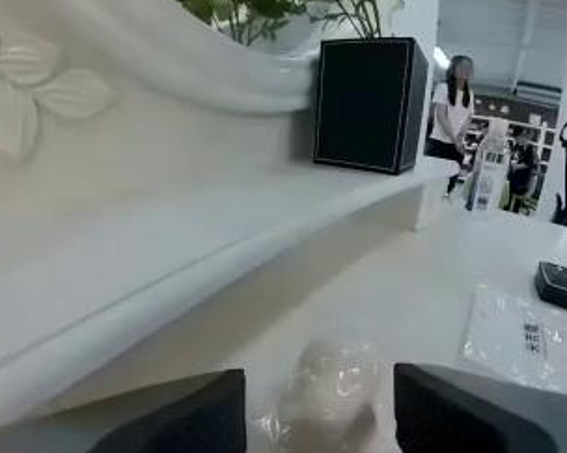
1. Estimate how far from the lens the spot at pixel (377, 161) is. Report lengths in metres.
0.239 metres.
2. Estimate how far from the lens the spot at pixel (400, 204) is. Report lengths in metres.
0.363 metres.
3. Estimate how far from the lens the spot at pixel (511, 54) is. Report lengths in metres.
2.644 metres.
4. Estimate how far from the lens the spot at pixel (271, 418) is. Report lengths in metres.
0.120 metres.
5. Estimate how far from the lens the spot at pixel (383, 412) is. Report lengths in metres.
0.121 metres.
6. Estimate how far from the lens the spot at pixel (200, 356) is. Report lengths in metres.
0.157 metres.
